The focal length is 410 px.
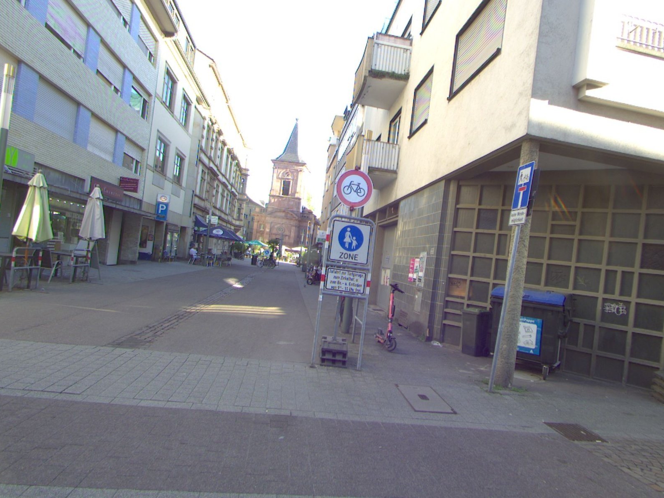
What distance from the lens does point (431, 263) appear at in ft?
31.0

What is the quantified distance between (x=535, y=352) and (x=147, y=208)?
22220 mm

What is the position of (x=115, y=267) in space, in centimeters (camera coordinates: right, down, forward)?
(-1034, 89, 2033)

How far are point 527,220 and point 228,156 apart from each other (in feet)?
151

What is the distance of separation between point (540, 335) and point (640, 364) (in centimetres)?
181

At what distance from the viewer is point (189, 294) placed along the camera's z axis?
13.1 metres

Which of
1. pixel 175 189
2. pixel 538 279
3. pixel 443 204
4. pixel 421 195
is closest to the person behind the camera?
pixel 538 279

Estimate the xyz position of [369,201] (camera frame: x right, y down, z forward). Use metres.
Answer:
(0.60, -0.72, 6.45)

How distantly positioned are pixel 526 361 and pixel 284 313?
6.52 meters

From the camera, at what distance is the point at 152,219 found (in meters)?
24.8

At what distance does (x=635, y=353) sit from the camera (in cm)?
680

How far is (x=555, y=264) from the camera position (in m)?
7.69

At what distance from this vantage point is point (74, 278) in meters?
12.1

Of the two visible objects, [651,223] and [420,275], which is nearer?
[651,223]

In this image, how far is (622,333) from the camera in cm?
694

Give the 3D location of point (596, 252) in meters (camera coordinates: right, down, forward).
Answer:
(4.92, 0.06, 7.32)

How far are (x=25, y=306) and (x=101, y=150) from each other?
11.5 m

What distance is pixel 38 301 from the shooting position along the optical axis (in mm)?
8853

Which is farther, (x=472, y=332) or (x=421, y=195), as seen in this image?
(x=421, y=195)

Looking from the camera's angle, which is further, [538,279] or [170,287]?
[170,287]

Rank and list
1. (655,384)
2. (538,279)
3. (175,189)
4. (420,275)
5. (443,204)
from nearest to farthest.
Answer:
(655,384)
(538,279)
(443,204)
(420,275)
(175,189)

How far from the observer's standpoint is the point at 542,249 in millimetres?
7898

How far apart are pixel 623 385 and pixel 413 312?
4713mm
